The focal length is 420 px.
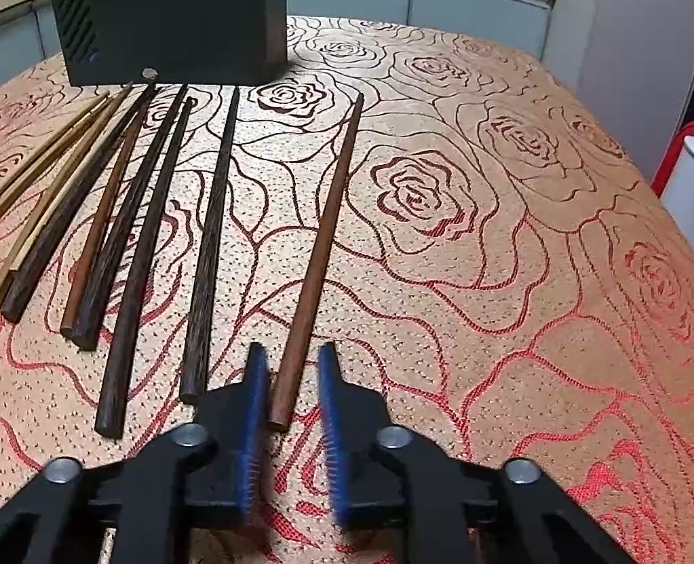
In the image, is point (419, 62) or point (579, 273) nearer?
point (579, 273)

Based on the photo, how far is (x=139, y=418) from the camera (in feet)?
0.366

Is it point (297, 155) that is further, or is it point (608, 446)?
point (297, 155)

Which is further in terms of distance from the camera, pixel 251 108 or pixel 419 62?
pixel 419 62

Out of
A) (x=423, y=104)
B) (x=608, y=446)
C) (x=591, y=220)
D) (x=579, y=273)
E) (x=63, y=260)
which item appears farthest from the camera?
(x=423, y=104)

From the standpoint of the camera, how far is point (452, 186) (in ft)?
0.699

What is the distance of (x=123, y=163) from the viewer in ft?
0.653

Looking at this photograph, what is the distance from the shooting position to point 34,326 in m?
0.127

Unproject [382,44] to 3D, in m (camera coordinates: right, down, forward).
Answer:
(0.046, -0.261, 0.410)

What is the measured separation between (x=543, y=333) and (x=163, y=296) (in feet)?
0.478

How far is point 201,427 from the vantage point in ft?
0.260

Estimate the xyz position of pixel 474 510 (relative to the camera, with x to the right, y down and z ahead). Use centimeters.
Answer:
(2.6, 4.4, 7.0)

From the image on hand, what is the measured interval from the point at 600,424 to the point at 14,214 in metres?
0.285

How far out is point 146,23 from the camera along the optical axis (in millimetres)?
258

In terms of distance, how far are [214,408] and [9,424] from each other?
0.268 ft

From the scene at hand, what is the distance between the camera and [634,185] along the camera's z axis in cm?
24.9

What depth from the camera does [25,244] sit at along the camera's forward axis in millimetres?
148

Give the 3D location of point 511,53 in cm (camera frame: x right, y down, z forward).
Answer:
(22.5, -29.0, 45.8)

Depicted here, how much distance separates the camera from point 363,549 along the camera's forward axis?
0.308 ft

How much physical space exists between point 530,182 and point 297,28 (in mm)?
374

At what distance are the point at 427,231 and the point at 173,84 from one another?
0.255 meters

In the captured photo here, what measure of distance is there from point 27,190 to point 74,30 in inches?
7.69

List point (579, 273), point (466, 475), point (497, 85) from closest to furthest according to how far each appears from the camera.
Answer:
point (466, 475) < point (579, 273) < point (497, 85)
